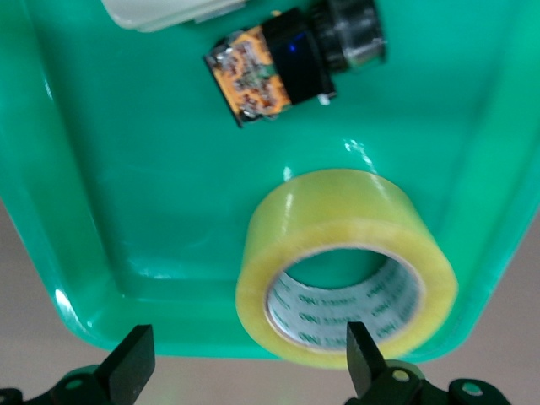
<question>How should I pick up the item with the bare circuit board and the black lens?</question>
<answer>Hold it gently by its edges or black housing, and avoid touching the exposed electronics or the front of the lens.</answer>
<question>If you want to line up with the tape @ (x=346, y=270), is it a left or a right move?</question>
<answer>right</answer>
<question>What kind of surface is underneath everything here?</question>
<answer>It looks like a plain, pale beige or greyish surface.</answer>
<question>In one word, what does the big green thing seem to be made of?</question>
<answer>Plastic</answer>
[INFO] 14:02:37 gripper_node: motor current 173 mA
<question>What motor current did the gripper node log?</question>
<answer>The gripper node logged a motor current of 173 mA.</answer>
